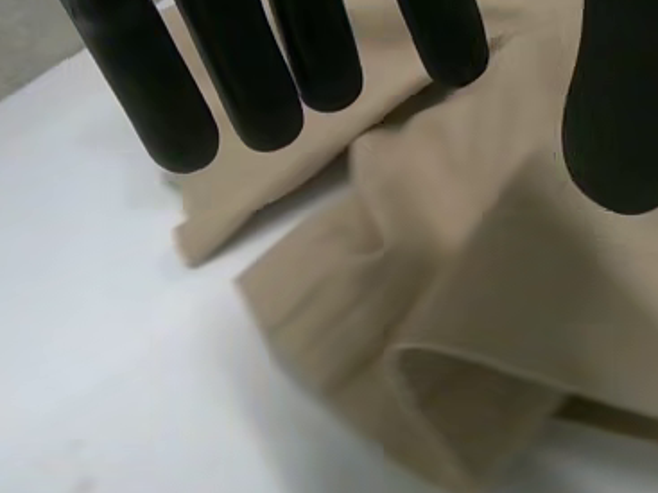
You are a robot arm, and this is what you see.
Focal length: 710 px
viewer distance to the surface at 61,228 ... 0.504 metres
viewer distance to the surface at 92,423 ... 0.370 metres
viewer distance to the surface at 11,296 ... 0.476 metres
